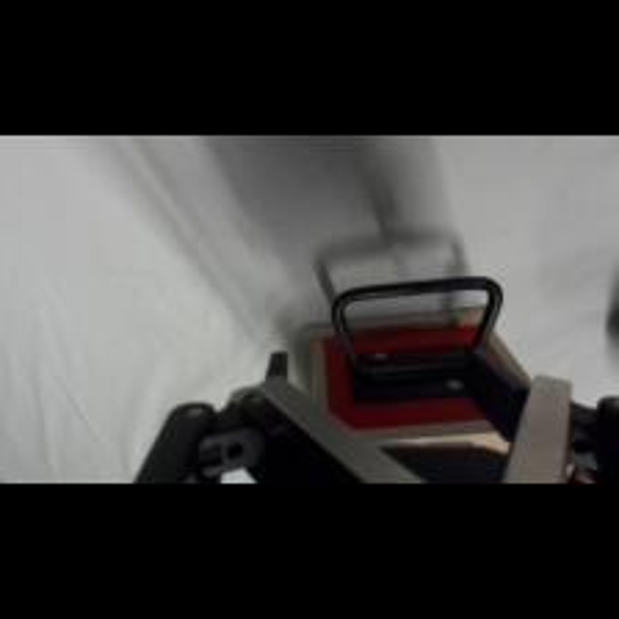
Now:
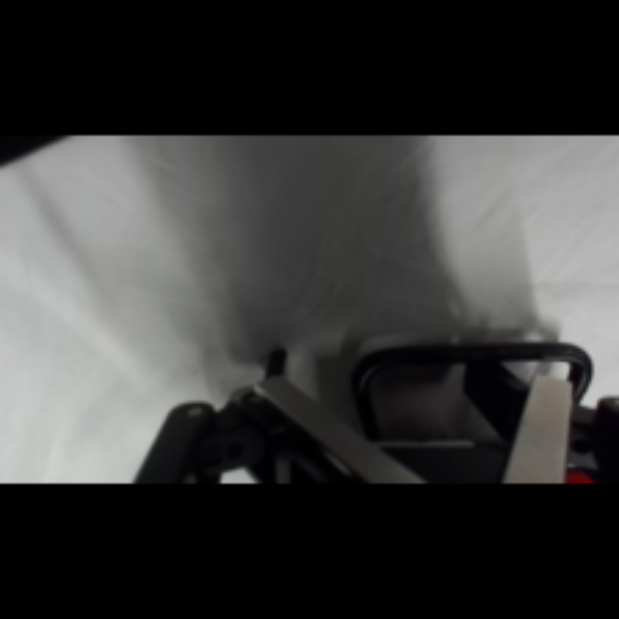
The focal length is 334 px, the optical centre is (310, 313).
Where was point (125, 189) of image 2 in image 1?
out of view
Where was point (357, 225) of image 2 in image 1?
out of view
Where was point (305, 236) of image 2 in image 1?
out of view
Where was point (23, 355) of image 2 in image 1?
out of view
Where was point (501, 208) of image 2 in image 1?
out of view
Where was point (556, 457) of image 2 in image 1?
on the gripper
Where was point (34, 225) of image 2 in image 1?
out of view
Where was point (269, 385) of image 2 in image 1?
on the gripper
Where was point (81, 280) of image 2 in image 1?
out of view
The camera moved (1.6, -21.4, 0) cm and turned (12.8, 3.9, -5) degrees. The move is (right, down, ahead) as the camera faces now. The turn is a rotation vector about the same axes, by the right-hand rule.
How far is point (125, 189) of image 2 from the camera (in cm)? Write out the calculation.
In image 1: out of view, so can't triangulate
Depth ≈ 12.5 cm
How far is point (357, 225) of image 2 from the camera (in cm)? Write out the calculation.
In image 1: out of view, so can't triangulate
Depth ≈ 13.5 cm
